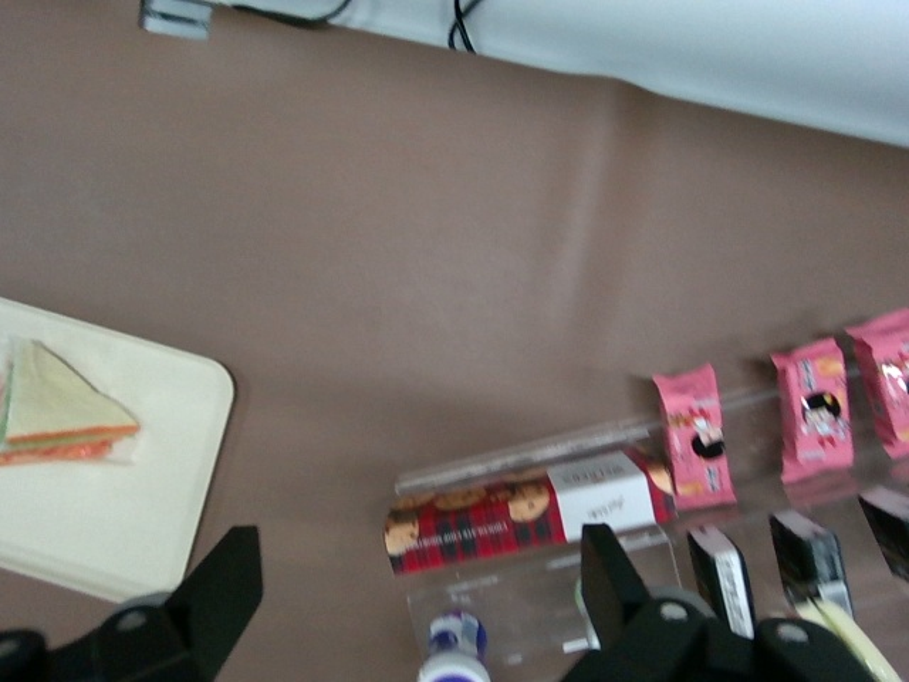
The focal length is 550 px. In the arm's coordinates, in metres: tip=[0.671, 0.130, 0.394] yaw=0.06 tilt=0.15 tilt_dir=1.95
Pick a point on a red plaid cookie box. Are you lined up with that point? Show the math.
Red plaid cookie box: pixel (497, 519)
Spot straight below the gripper: (473, 400)
Error right in the picture ≈ 0.022 m
Error up in the picture ≈ -0.086 m
Picture right, in the arm's axes = (cos(yaw), sin(yaw)) = (cos(0.06), sin(0.06)) = (0.998, 0.060)
Picture up, in the arm's axes = (-sin(yaw), cos(yaw)) = (-0.060, 0.998)
Move = error right × picture right + error up × picture up = 0.022 × (0.998, 0.060) + (-0.086) × (-0.060, 0.998) = (0.027, -0.085) m
New position = tip + move = (0.671, 0.130) + (0.027, -0.085) = (0.698, 0.045) m
Distance to move = √(0.027² + (-0.085)²) = 0.089 m
Lined up (within 0.02 m)? 0.089 ≥ 0.02, so no
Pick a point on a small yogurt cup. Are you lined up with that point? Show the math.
Small yogurt cup: pixel (455, 647)
Spot straight below the gripper: (473, 400)
Error right in the picture ≈ -0.013 m
Error up in the picture ≈ -0.177 m
Picture right, in the arm's axes = (cos(yaw), sin(yaw)) = (cos(0.06), sin(0.06)) = (0.998, 0.060)
Picture up, in the arm's axes = (-sin(yaw), cos(yaw)) = (-0.060, 0.998)
Move = error right × picture right + error up × picture up = -0.013 × (0.998, 0.060) + (-0.177) × (-0.060, 0.998) = (-0.002, -0.177) m
New position = tip + move = (0.671, 0.130) + (-0.002, -0.177) = (0.669, -0.047) m
Distance to move = √((-0.002)² + (-0.177)²) = 0.177 m
Lined up (within 0.02 m)? 0.177 ≥ 0.02, so no
